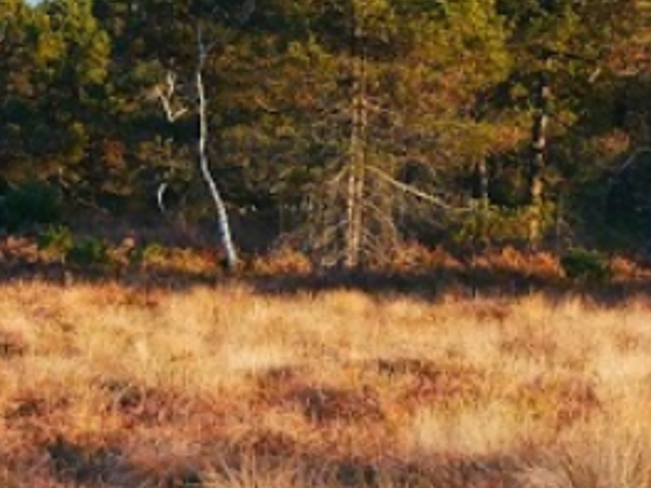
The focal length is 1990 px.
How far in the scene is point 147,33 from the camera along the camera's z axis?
3652cm

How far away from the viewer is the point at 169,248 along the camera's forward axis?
35330 mm

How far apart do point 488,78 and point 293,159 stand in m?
3.59

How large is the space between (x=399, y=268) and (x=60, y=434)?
69.4 feet

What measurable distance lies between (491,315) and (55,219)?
696 inches

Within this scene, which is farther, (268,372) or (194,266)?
(194,266)

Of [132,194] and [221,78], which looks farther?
[132,194]

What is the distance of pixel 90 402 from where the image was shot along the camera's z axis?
13.2m

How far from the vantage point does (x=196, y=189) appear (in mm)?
36773

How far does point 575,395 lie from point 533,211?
2168 centimetres

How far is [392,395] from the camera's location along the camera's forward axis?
45.2 ft

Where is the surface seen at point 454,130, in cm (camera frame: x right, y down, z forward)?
(209, -185, 3225)

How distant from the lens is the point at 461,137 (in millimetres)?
32236

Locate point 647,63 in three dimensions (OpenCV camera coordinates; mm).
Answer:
(5841, -3284, 35883)

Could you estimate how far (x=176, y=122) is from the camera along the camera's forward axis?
1419 inches

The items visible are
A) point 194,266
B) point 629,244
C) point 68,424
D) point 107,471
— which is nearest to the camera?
point 107,471

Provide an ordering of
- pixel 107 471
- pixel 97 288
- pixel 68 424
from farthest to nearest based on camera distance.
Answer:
pixel 97 288 → pixel 68 424 → pixel 107 471

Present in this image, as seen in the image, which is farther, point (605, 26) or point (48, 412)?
point (605, 26)

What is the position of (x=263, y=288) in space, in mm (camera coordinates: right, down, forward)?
(-909, 662, 29759)

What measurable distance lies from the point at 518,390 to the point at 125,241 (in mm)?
23349

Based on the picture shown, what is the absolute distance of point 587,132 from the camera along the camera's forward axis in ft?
125

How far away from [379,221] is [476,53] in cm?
330

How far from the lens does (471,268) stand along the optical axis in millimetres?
32226
